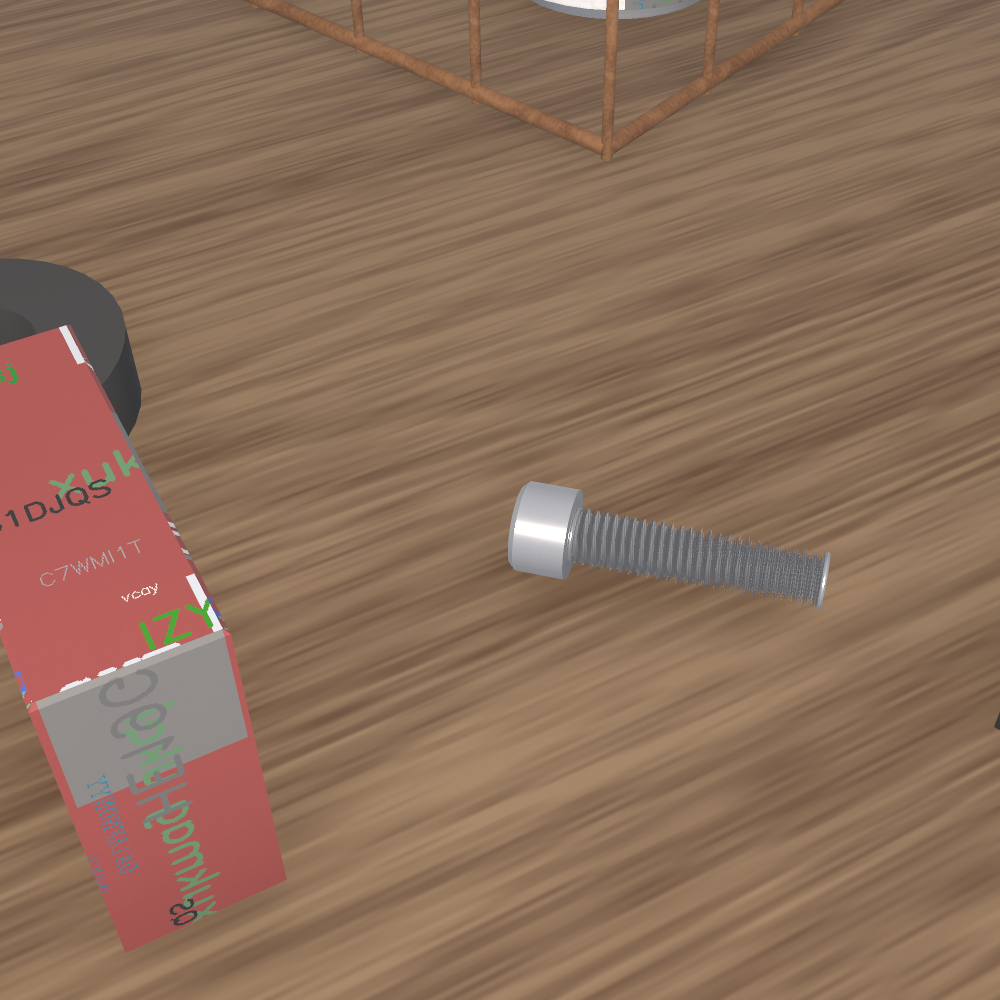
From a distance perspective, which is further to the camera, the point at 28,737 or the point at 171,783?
the point at 28,737

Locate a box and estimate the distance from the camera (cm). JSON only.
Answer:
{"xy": [123, 656], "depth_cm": 19.9}

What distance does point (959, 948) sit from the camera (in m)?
0.238

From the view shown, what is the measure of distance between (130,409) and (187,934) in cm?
13.3

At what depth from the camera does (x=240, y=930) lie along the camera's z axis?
9.55 inches

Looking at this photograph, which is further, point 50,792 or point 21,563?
point 50,792

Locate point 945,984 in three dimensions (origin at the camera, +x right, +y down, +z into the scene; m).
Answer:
(0.072, 0.078, 0.234)

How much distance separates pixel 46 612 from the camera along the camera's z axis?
0.205 m

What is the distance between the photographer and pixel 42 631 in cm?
20.2

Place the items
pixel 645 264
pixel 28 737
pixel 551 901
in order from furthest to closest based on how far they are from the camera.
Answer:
pixel 645 264
pixel 28 737
pixel 551 901

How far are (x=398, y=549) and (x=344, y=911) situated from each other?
8.4cm

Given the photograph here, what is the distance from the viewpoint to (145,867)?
0.227m

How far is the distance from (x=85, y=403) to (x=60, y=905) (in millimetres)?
86

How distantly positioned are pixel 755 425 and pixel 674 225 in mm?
82

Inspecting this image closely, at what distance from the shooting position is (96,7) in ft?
1.593

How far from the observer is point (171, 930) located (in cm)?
24.1

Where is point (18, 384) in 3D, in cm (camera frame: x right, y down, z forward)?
(-8.0, -1.9, 24.1)

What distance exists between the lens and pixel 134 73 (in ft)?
1.485
